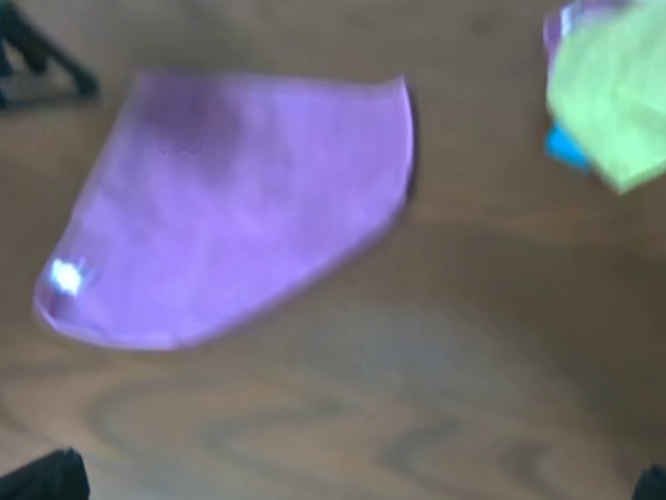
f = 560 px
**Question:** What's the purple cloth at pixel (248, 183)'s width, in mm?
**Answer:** about 296 mm

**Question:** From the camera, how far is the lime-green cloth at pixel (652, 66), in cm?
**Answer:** about 49.9 cm

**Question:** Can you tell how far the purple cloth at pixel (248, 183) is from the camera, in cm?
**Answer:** about 53.1 cm

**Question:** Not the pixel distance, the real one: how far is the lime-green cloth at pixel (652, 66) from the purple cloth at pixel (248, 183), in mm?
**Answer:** about 381 mm

